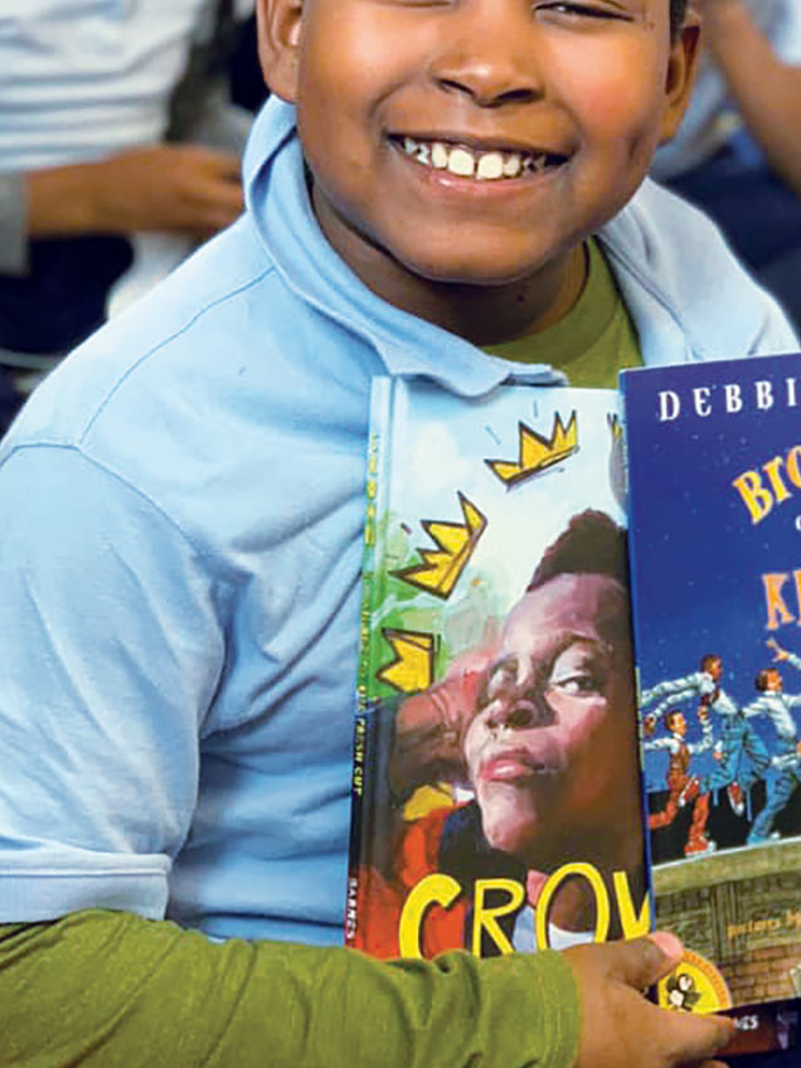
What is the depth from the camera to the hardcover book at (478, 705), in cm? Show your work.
Opposite edges: (507, 389), (503, 956)
Real size across the line of sight ≈ 21.3 cm
Apparent size = sqrt((507 - 503)^2 + (956 - 389)^2) = 567 px
Focal length ≈ 2180 px
Depth = focal length * real size / apparent size = 2180 * 21.3 / 567 = 81.9 cm
